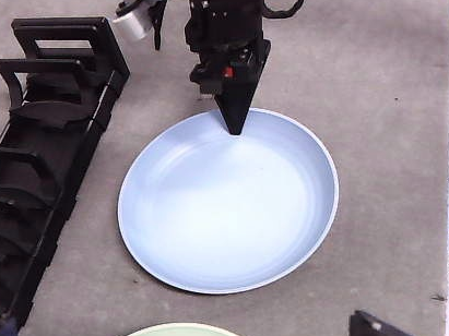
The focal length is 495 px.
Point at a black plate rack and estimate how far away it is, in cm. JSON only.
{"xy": [12, 185], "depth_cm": 51.3}
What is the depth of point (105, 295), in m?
0.45
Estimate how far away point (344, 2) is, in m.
0.56
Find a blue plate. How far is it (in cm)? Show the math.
Position in the image: (225, 201)
Edges: (116, 207), (338, 196)
Apparent span = √((338 - 116)² + (207 - 196)²) = 222 px
Physical span ≈ 20.1 cm
Depth = focal length × physical span / apparent span = 495 × 20.1 / 222 = 44.8 cm
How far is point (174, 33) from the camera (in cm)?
60.3
